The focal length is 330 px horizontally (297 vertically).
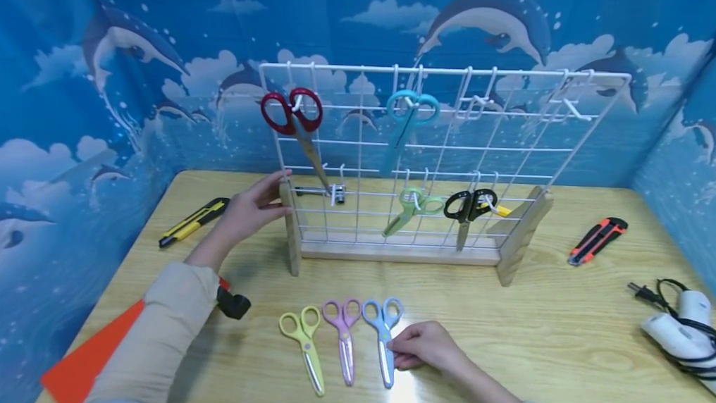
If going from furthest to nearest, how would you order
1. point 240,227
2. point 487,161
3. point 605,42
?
point 487,161, point 605,42, point 240,227

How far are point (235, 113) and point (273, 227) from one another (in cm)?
25.0

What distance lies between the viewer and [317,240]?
585mm

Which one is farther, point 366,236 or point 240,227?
point 366,236

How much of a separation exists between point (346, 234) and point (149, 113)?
0.46 metres

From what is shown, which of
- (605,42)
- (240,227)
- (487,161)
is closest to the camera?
(240,227)

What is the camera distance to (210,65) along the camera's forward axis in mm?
569

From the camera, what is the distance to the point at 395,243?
585mm

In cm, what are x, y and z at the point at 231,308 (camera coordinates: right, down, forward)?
(-15.8, 14.8, 41.3)

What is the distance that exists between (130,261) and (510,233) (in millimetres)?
654

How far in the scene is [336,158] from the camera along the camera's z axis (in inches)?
28.03

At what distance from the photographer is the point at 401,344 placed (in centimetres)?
47.0

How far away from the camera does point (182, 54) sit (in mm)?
557

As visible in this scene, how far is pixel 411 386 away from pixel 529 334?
0.658 feet

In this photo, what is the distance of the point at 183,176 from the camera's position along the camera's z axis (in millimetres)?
715

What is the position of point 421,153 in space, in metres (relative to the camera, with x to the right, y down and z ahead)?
(0.127, -0.107, 0.680)

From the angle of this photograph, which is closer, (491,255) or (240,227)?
(240,227)

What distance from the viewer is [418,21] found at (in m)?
0.49

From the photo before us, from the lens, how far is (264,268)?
57.9cm

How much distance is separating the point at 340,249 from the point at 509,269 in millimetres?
278

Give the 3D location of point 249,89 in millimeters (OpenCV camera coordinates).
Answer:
(-197, -224, 603)

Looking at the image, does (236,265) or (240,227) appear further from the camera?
(236,265)

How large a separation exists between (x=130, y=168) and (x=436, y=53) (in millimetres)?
556
